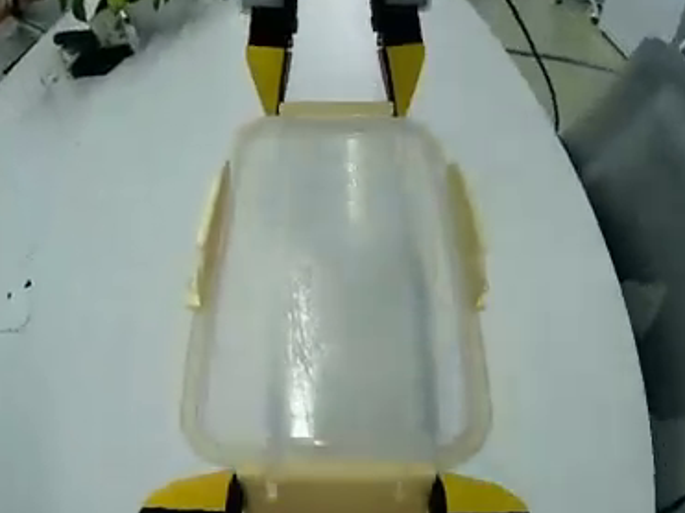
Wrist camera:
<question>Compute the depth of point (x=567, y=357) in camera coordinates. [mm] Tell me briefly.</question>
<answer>Estimated at 255 millimeters.</answer>
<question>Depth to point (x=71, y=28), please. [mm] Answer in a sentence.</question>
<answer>It's 557 millimeters away.</answer>
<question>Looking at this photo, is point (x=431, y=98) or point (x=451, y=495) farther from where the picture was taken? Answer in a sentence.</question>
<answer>Point (x=431, y=98), it's more distant.</answer>
